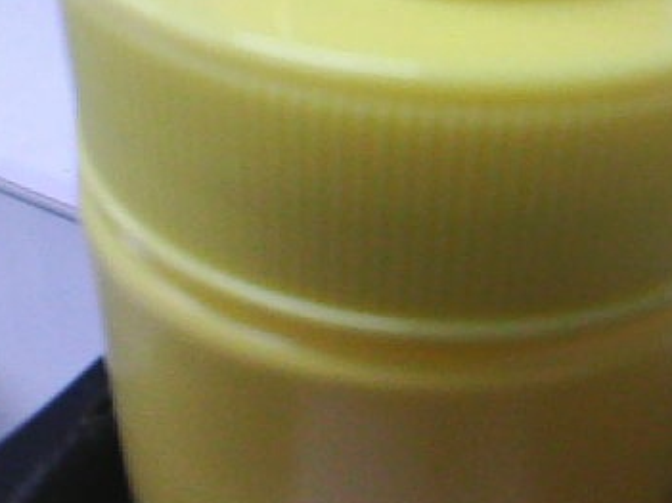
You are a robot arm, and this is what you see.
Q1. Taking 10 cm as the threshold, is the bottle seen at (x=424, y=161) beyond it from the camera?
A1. No

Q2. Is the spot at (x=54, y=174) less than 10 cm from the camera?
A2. No

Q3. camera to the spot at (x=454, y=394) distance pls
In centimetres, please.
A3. 6.6 cm

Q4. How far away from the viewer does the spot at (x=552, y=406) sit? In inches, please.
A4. 2.7 in

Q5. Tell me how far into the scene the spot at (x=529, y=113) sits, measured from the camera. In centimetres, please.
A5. 5.4 cm

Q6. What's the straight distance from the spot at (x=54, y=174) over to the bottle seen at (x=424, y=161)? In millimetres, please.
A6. 275 mm

